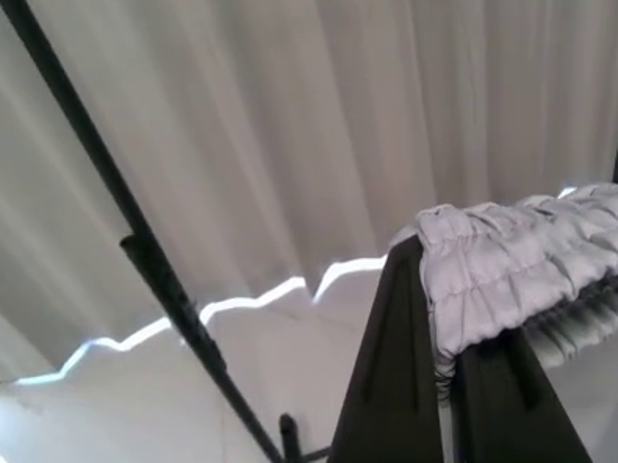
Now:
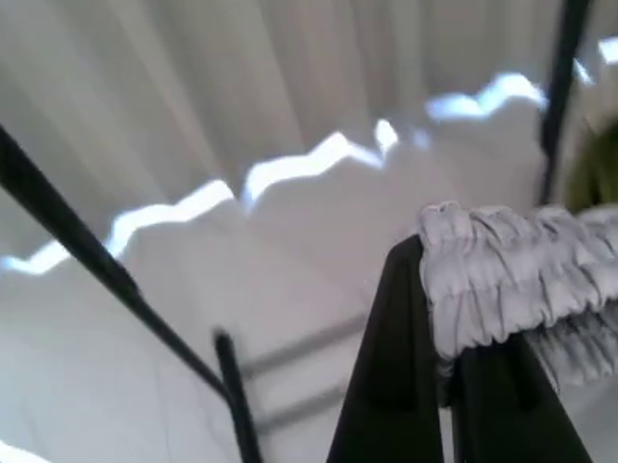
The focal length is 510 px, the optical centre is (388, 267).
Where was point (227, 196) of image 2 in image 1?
[299, 287]
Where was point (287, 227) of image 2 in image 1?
[355, 320]
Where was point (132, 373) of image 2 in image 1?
[200, 453]
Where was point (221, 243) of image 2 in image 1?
[293, 332]
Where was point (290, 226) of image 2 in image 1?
[358, 319]
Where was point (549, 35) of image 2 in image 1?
[611, 148]
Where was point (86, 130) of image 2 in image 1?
[187, 225]
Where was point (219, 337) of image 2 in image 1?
[286, 422]
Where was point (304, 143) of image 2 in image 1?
[377, 245]
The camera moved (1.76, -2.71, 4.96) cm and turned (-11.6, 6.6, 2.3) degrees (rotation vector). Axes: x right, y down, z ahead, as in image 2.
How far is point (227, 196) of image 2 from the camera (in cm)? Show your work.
In image 1: (299, 287)
Lens distortion: small
Without the rotation = (299, 287) rotated by (11.6, -6.6, -2.3) degrees = (234, 187)
Disparity in y = 187 - 196 = -9 px, too small to triangulate
Depth by eye ≈ 152.5 cm
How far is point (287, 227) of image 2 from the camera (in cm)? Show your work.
In image 1: (355, 320)
Lens distortion: small
Without the rotation = (355, 320) rotated by (11.6, -6.6, -2.3) degrees = (295, 219)
Disparity in x = 295 - 287 = 8 px, too small to triangulate
Depth by eye ≈ 144.8 cm
